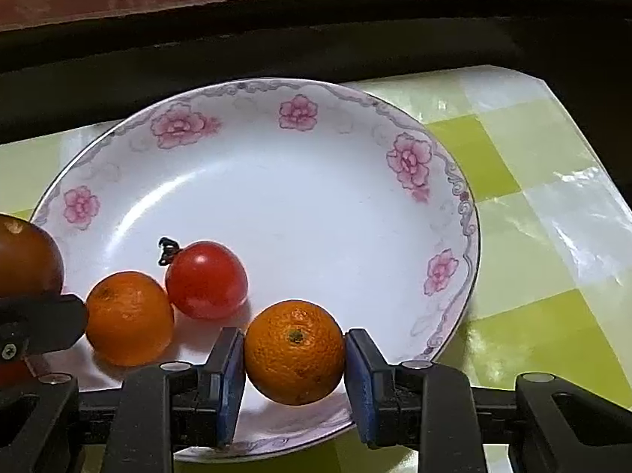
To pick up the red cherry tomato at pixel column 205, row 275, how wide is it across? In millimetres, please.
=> That'd be about 30 millimetres.
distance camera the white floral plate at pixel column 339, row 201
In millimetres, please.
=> That's 247 millimetres.
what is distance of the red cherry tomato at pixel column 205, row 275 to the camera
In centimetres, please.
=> That's 19.9 centimetres.
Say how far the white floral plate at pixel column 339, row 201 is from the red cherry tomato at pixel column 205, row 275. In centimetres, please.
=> They're about 7.5 centimetres apart.
